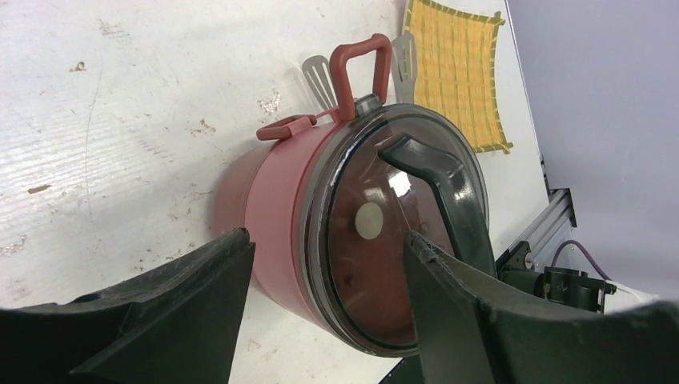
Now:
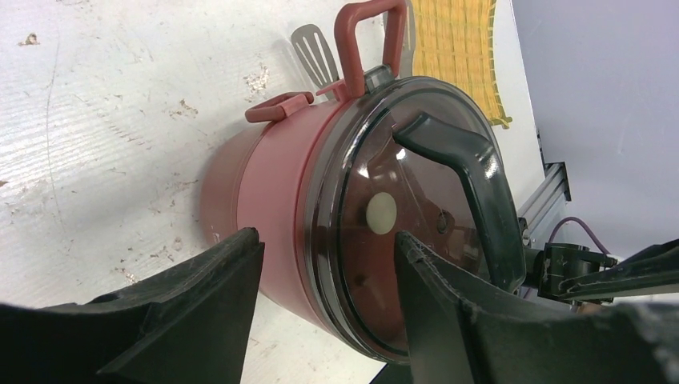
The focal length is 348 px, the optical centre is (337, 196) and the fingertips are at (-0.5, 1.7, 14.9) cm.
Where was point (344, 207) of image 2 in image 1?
[333, 213]
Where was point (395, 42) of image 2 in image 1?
[383, 75]
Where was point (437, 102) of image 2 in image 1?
[420, 126]
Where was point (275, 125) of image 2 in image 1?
[281, 142]
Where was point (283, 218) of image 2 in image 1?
[282, 224]
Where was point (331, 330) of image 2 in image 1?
[326, 326]
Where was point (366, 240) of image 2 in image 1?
[353, 244]
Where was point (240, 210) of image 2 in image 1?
[247, 217]
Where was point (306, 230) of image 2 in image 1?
[300, 235]
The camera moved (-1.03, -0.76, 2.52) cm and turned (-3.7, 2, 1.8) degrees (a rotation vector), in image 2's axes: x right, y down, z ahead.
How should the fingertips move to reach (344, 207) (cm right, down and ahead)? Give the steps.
Match in image 1: (333, 213)
Lens distortion: small
Corrected for the turn = (333, 213) rotated by (3.7, -2, -1.8) degrees = (321, 191)
Parallax in x = 321 - 344 = -23 px
Pixels from centre = 321 - 337 = -16 px
Depth = (focal length × move right - pixels from centre × move ahead) / parallax = (348 × (-1.03) - (-16) × 2.52) / (-23) = (-358.44 - (-40.32)) / (-23) = -318.12 / (-23) = 13.8 cm
Right of the camera = (x - centre x) × depth / focal length = (344 - 337) × 13.8 / 348 = 0.3 cm
Down from the camera = (y - centre y) × depth / focal length = (207 - 196) × 13.8 / 348 = 0.4 cm
From the fingertips = (right, down, depth) - fingertips = (0.3, 0.4, 13.8) - (-0.5, 1.7, 14.9) = (0.8, -1.3, -1.1) cm
Would the fingertips close on that exact spot? maybe
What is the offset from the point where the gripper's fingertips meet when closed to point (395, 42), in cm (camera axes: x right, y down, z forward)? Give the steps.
Match in image 1: (383, 75)
Lens distortion: small
Corrected for the turn = (383, 75) rotated by (3.7, -2, -1.8) degrees = (367, 48)
Parallax in x = 367 - 395 = -28 px
Pixels from centre = 367 - 337 = 30 px
Depth = (focal length × move right - pixels from centre × move ahead) / parallax = (348 × (-1.03) - 30 × 2.52) / (-28) = (-358.44 - 75.6) / (-28) = -434.04 / (-28) = 15.5 cm
Right of the camera = (x - centre x) × depth / focal length = (395 - 337) × 15.5 / 348 = 2.6 cm
Down from the camera = (y - centre y) × depth / focal length = (42 - 196) × 15.5 / 348 = -6.9 cm
From the fingertips = (right, down, depth) - fingertips = (2.6, -6.9, 15.5) - (-0.5, 1.7, 14.9) = (3.1, -8.6, 0.6) cm
Would the fingertips close on that exact spot? no
